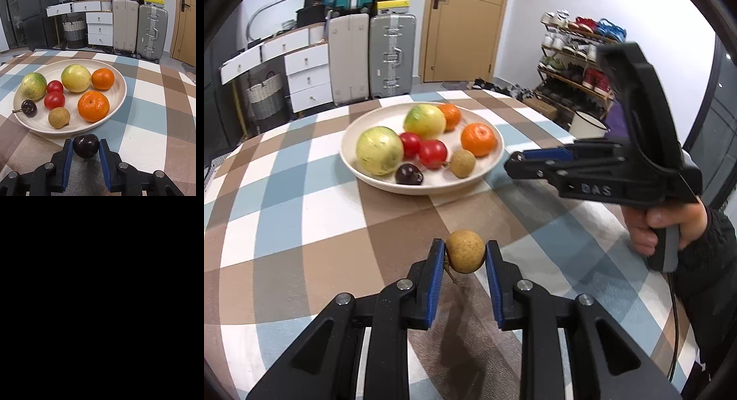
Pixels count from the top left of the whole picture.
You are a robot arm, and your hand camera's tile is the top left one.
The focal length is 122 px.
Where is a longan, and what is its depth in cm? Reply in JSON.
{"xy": [59, 117], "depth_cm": 14.9}
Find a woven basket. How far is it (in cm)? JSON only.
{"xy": [74, 33], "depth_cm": 146.2}
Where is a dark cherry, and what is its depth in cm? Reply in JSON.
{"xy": [86, 145], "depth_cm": 11.5}
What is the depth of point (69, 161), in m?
0.093
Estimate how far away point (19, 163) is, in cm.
13.4
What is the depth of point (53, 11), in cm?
123.2
